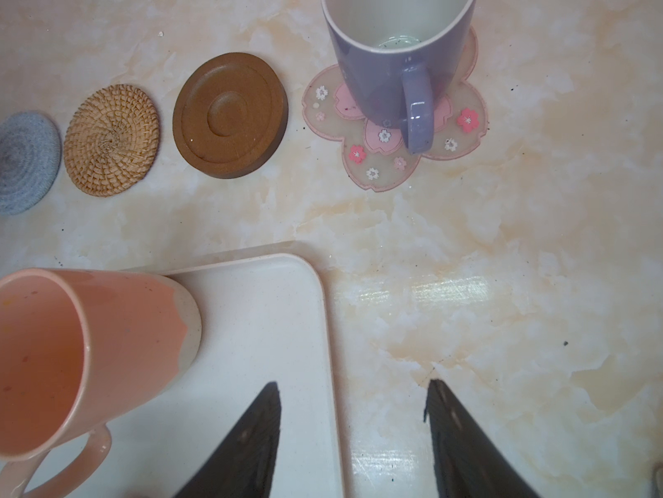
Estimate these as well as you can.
> What distance is pixel (315, 20) from the camera at (millimetres)? Roughly is fine.
About 260 mm.
> The pink flower coaster at (468, 118) is how far from the camera (millimetres)? Roughly is fine.
About 212 mm.
> Quick one: depth of pixel (173, 182) (millimetres)? Roughly is fine.
About 272 mm.
> What's the z-distance of pixel (632, 392) from the camera (millimetres)? Roughly is fine.
About 168 mm.
> Of pixel (471, 46) and pixel (76, 257), is the latter farther from the camera? Reply YES or NO.
YES.
> Camera-to-pixel (266, 316) range (millimetres)? Roughly is fine.
About 231 mm.
> how far away is pixel (199, 299) from the camera in this shot
I need it in millimetres. Roughly is fine.
About 247 mm.
